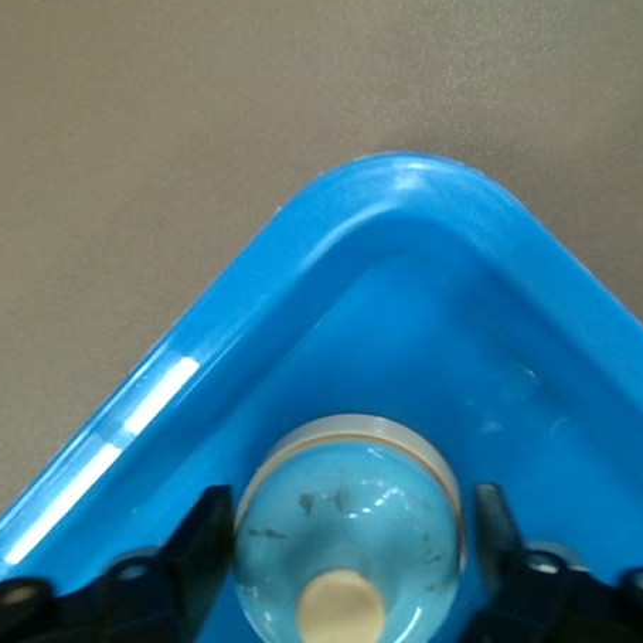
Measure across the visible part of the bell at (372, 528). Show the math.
Actual size ≈ 5.7 cm
Edges: (234, 528), (463, 528)
Size in the image = 463 − 234 = 229 px
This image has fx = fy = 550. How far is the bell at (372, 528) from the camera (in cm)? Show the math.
Distance = focal length × actual size ÷ size in the image = 550 × 5.7 ÷ 229 = 13.7 cm
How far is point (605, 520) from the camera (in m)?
0.163
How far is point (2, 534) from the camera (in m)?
0.130
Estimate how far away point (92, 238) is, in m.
0.159
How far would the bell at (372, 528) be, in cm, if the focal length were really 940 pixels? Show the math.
Distance = focal length × actual size ÷ size in the image = 940 × 5.7 ÷ 229 = 23.4 cm
